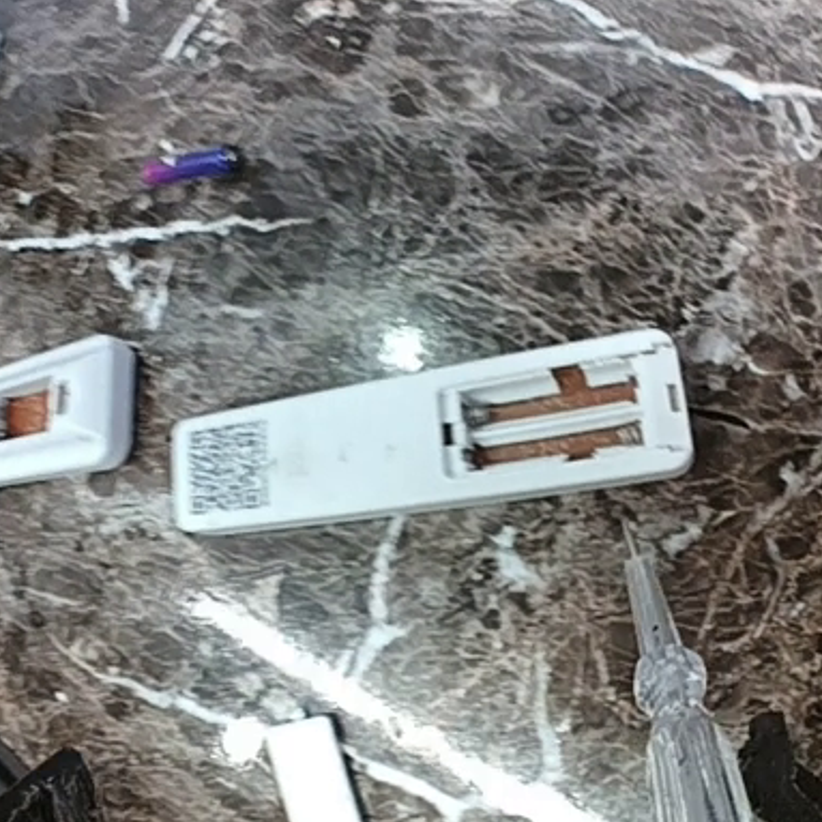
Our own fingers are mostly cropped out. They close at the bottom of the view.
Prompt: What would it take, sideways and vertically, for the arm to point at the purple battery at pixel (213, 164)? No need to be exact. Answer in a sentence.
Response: The lateral and vertical move bringing the gripper in line with the purple battery at pixel (213, 164) is 7 cm left and 6 cm up.

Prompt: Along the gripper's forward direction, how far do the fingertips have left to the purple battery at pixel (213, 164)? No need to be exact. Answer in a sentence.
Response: Depth-wise, along the approach, the purple battery at pixel (213, 164) lies in front of the fingers by 21 cm.

